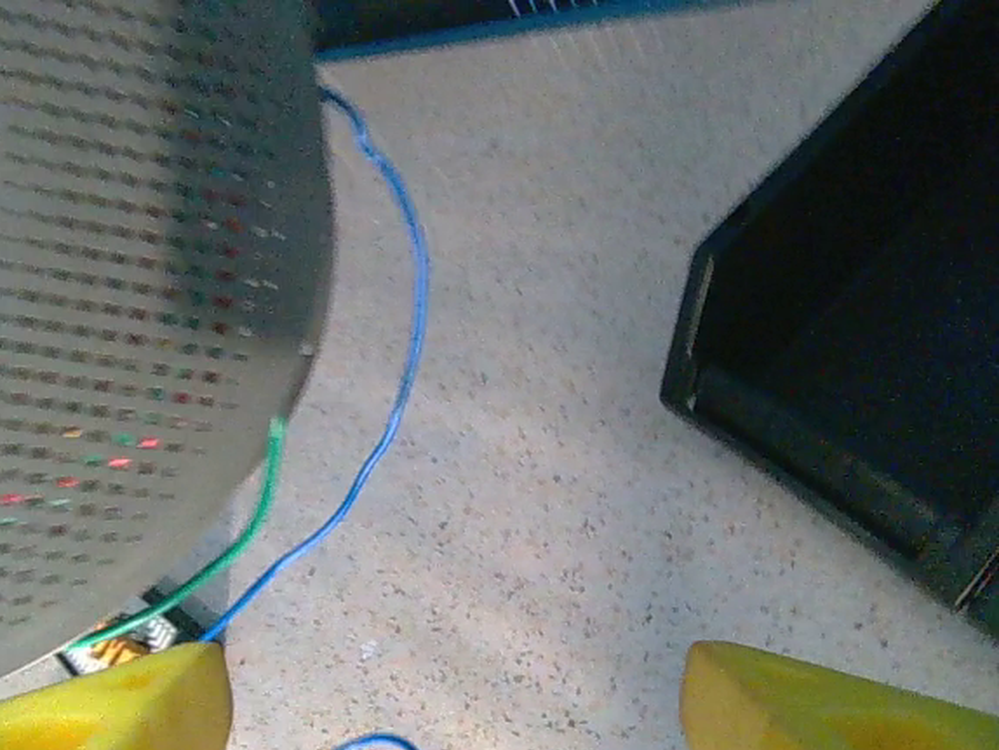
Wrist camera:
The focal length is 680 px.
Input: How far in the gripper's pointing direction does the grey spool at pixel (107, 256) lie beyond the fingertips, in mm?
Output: About 51 mm.
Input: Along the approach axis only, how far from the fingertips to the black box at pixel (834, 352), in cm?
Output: About 18.6 cm.
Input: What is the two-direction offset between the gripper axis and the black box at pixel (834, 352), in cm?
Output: 15.2 cm to the right and 2.1 cm down.
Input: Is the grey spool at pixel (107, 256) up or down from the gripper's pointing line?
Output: Up.
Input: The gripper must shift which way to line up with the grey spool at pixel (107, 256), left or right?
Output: Left.
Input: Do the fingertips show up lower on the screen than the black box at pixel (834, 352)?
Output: Yes.
